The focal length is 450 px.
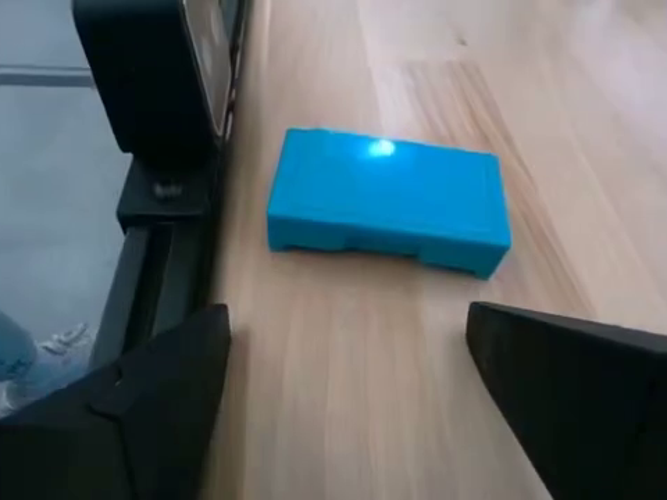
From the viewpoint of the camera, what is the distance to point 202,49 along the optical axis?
0.387ft

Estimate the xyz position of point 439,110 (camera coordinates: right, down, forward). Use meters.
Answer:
(0.038, -0.051, 0.166)

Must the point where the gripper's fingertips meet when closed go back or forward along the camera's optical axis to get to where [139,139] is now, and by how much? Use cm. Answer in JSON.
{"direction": "forward", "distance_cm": 1.9}

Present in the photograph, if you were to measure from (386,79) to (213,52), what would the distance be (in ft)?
0.237

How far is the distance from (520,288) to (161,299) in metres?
0.091

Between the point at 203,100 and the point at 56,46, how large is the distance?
188.7 centimetres

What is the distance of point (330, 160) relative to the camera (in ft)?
0.415

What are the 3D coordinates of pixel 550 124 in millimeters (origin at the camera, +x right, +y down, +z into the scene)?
(78, -45, 165)

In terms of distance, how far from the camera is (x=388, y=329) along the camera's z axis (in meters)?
0.110

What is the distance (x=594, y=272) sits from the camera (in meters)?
0.125

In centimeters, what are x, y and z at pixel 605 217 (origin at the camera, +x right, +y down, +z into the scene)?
(8.1, -1.0, 13.9)

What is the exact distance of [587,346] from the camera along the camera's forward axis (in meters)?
0.072

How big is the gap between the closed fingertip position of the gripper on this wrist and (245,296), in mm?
28

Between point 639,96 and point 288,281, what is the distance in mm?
160

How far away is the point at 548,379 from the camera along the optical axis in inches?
3.10

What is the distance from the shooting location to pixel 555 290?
12.1 centimetres

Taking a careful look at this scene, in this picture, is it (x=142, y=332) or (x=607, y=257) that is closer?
(x=142, y=332)

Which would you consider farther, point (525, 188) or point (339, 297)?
point (525, 188)

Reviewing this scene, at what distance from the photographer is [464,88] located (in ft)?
0.578

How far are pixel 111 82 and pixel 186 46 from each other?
0.076 feet

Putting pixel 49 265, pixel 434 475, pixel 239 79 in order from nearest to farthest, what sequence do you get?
pixel 434 475
pixel 239 79
pixel 49 265

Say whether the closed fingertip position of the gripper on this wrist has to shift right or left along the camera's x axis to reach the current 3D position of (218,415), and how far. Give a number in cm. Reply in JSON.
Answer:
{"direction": "left", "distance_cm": 2.9}

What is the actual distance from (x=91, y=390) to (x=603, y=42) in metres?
0.238

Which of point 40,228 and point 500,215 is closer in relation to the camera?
point 500,215

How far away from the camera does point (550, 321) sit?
85 mm

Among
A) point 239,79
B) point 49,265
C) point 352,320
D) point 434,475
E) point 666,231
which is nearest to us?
point 434,475

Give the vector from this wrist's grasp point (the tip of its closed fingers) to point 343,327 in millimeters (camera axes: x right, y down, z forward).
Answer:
(-2, 0, 0)
